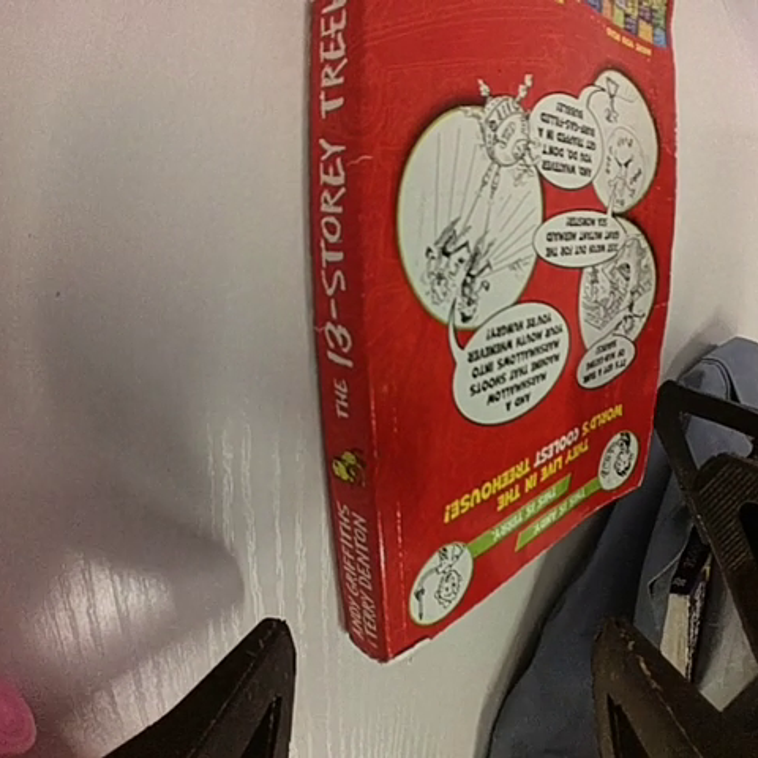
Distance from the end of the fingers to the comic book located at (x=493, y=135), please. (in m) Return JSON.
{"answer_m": 0.103}
